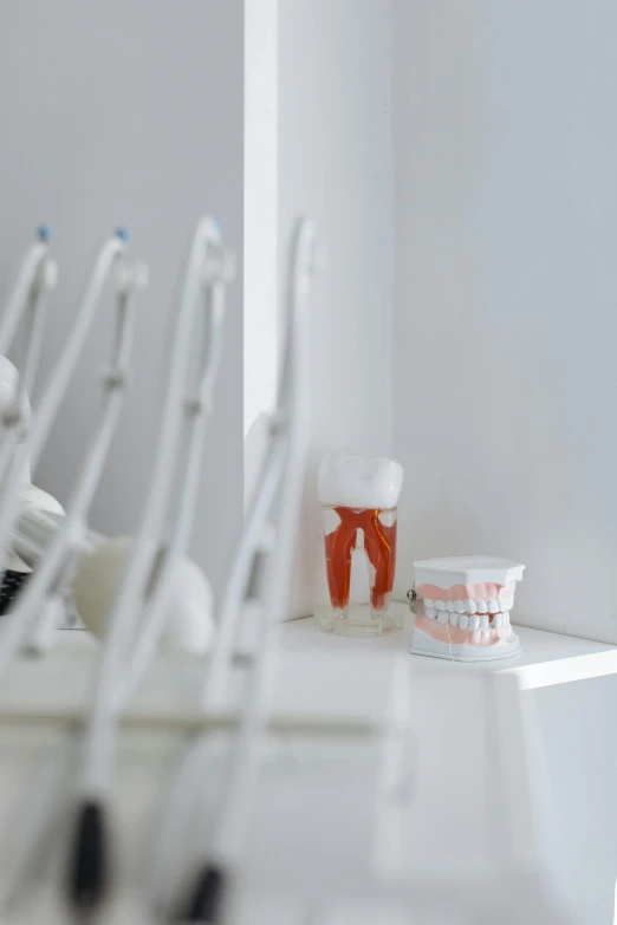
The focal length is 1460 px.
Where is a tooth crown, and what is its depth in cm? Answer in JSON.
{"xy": [358, 481], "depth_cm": 125.0}
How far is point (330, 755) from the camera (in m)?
0.64
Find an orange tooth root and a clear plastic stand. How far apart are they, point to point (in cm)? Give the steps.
Orange tooth root: pixel (374, 552), depth ~ 127.2 cm
Clear plastic stand: pixel (361, 619), depth ~ 129.4 cm
Difference across the image ~ 6.2 cm
Depth difference = 129.4 - 127.2 = 2.2 cm
Distance = sqrt(difference across the image**2 + depth difference**2) = sqrt(6.2**2 + 2.2**2) = 6.6 cm
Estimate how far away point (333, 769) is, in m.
0.64
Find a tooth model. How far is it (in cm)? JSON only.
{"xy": [361, 528], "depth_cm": 126.9}
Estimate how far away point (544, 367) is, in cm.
126.9
